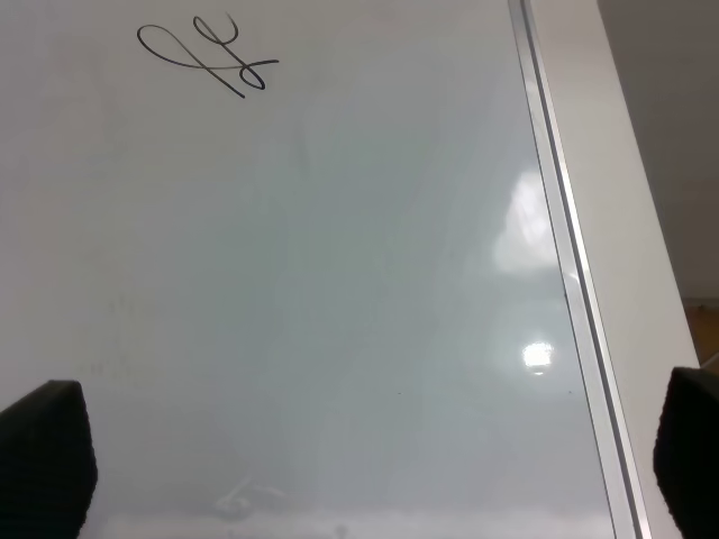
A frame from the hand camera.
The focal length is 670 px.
> Looking at this photo, what's the depth of pixel (x=197, y=94)? I need it in metres. Answer in JSON.
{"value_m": 0.485}
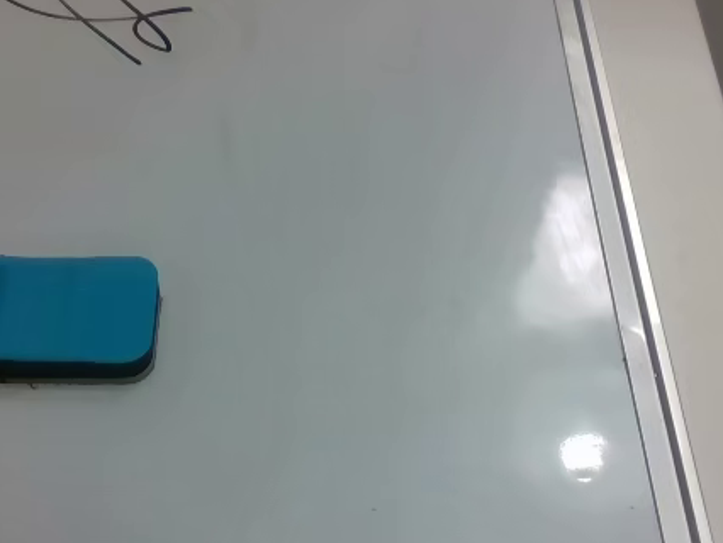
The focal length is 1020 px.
> Looking at this photo, what's the depth of pixel (x=694, y=397)? I need it in metres. Answer in JSON.
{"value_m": 0.407}
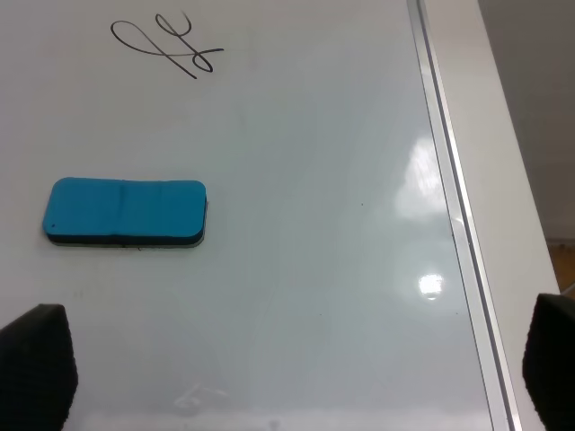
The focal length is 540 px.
> Looking at this photo, what's the depth of pixel (x=23, y=67)? I need it in metres. Answer in JSON.
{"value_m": 0.478}
